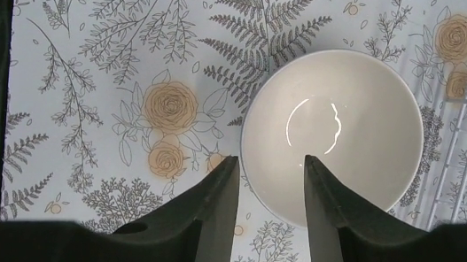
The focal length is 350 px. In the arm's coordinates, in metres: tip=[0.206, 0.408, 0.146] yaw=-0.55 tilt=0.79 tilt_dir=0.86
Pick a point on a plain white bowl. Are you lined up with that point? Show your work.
Plain white bowl: at (339, 106)
Where the gripper would land if lowered vertically: (254, 138)
Gap right in the picture ≈ 0.074 m
Gap up in the picture ≈ 0.016 m
Picture right, in the arm's axes = (cos(yaw), sin(yaw)) = (cos(-0.55), sin(-0.55)) = (0.853, -0.523)
Picture up, in the arm's axes = (-sin(yaw), cos(yaw)) = (0.523, 0.853)
Move = gap right × picture right + gap up × picture up = 0.074 × (0.853, -0.523) + 0.016 × (0.523, 0.853) = (0.071, -0.025) m
Goal = tip + move = (0.206, 0.408) + (0.071, -0.025) = (0.277, 0.383) m
Distance to move = √(0.071² + (-0.025)²) = 0.075 m
Lined up (within 0.02 m)? 0.075 ≥ 0.02, so no
